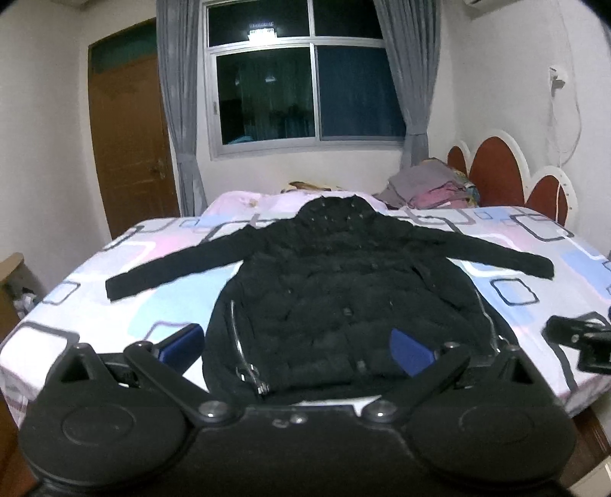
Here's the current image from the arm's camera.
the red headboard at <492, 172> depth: 151cm
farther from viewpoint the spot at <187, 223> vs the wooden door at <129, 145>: The wooden door at <129, 145>
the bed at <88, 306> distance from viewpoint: 51cm
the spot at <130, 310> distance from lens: 51cm
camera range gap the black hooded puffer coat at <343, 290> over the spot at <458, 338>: 12cm
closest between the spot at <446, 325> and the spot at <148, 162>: The spot at <446, 325>
